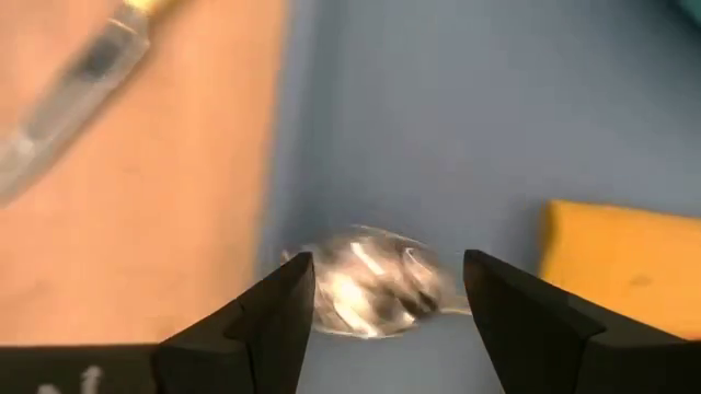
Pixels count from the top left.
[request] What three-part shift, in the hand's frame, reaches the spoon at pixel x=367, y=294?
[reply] Relative to the gripper's fingertips, the spoon at pixel x=367, y=294 is positioned 0.2 inches left, 0.8 inches down and 0.5 inches forward.
